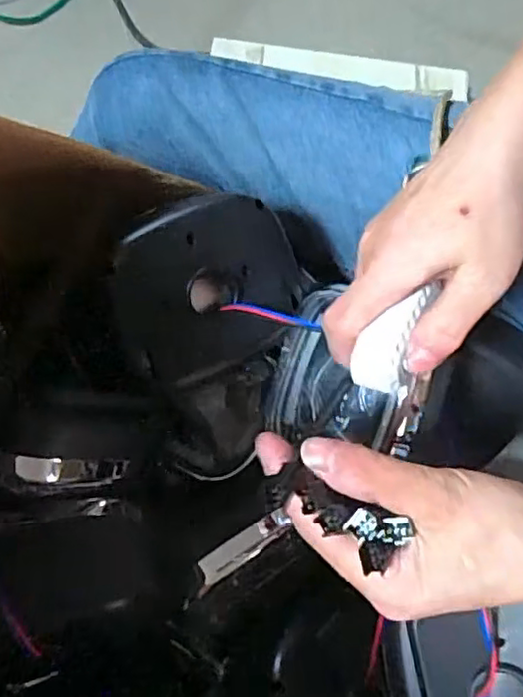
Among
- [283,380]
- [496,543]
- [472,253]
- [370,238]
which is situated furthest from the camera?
[283,380]

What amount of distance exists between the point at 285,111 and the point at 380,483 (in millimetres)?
255

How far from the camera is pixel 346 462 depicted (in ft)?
0.764

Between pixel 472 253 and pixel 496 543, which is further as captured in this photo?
pixel 472 253

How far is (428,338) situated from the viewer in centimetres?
26.4

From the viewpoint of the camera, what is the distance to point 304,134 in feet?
1.280

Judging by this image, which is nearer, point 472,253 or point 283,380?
point 472,253

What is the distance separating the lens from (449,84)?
68.2 centimetres

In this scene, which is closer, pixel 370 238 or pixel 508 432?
pixel 370 238

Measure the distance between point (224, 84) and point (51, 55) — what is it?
0.589m

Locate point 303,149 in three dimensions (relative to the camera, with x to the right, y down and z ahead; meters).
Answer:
(0.027, -0.129, 0.392)

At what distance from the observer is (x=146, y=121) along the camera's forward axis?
1.290ft

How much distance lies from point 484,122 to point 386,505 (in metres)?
0.161

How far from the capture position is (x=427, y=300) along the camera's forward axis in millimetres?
276

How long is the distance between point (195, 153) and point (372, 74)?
1.303 ft

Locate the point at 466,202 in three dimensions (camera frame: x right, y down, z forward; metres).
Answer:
(0.083, -0.060, 0.252)

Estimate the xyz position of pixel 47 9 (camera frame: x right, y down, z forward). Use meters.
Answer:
(-0.292, -0.465, 0.811)

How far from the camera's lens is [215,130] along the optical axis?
0.388m

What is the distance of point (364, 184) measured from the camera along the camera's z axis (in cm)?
39.5

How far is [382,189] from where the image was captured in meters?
0.395

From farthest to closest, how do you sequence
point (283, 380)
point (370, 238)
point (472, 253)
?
1. point (283, 380)
2. point (370, 238)
3. point (472, 253)

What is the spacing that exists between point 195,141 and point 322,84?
0.092 meters

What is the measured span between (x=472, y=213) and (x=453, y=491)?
0.353 ft
